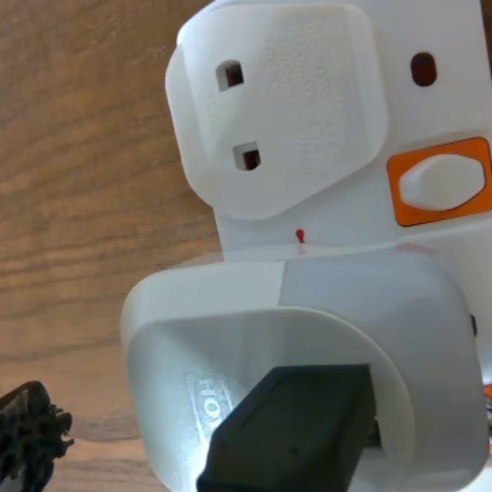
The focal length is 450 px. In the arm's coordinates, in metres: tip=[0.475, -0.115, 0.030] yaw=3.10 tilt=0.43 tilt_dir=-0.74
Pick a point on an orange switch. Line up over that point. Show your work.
Orange switch: at (435, 163)
Where the gripper would land: (258, 406)
Offset right in the image ≈ 0.032 m
Offset up in the image ≈ 0.051 m
Image right, in the arm's axes = (cos(yaw), sin(yaw)) = (cos(3.10), sin(3.10)) = (-0.999, 0.042)
Image up, in the arm's axes = (-sin(yaw), cos(yaw)) = (-0.042, -0.999)
Move = offset right × image right + offset up × image up = 0.032 × (-0.999, 0.042) + 0.051 × (-0.042, -0.999) = (-0.034, -0.050) m
Goal = tip + move = (0.475, -0.115) + (-0.034, -0.050) = (0.441, -0.165) m
Distance to move = √((-0.034)² + (-0.050)²) = 0.060 m
Lined up before moving (within 0.02 m)? 0.060 ≥ 0.02, so no
